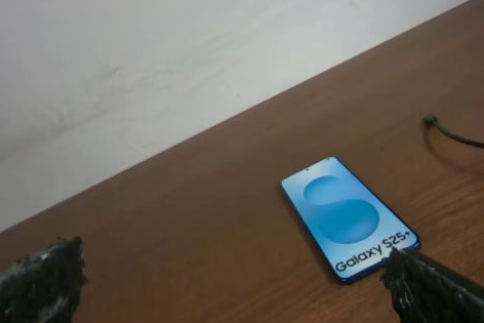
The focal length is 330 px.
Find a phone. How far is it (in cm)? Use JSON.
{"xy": [356, 227], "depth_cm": 30.4}
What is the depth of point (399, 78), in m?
0.518
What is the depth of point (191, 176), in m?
0.515
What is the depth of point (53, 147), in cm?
58.7
